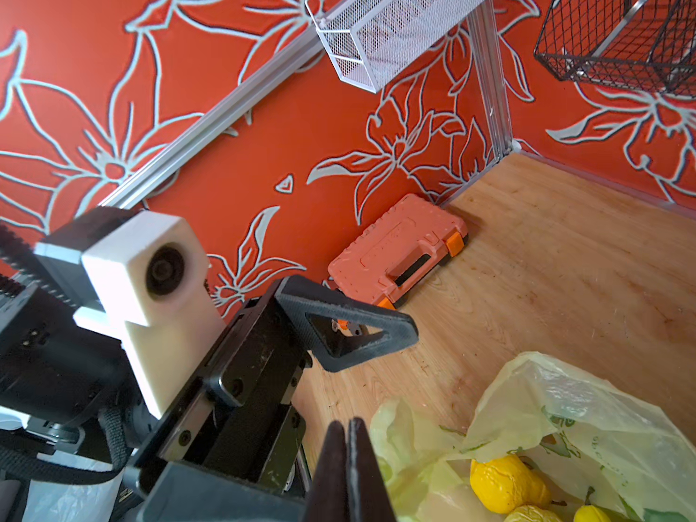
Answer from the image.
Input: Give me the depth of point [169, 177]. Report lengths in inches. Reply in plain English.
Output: In camera coordinates, point [169, 177] has a depth of 21.6 in.
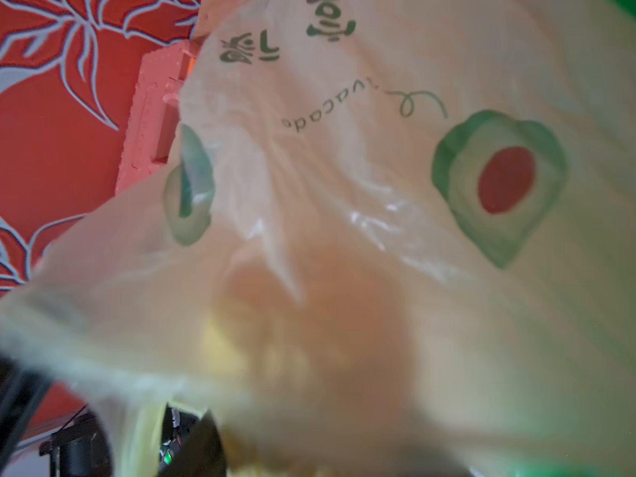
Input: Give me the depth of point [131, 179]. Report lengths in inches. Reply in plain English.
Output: In camera coordinates, point [131, 179] has a depth of 18.8 in.
